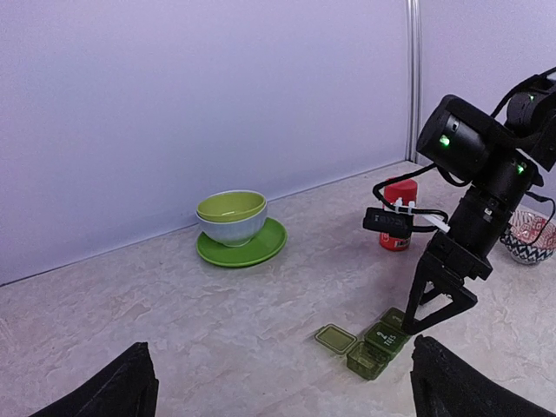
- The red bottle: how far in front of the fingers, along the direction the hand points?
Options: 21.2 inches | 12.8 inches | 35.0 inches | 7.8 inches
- 12.8 inches
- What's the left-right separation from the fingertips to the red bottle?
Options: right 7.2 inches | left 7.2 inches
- right 7.2 inches
